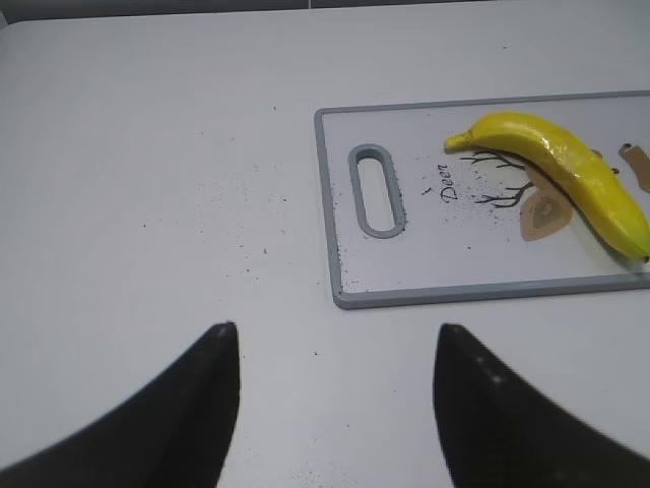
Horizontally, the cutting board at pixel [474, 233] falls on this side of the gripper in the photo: right
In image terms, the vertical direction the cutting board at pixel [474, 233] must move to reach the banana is up.
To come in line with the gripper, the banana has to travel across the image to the left.
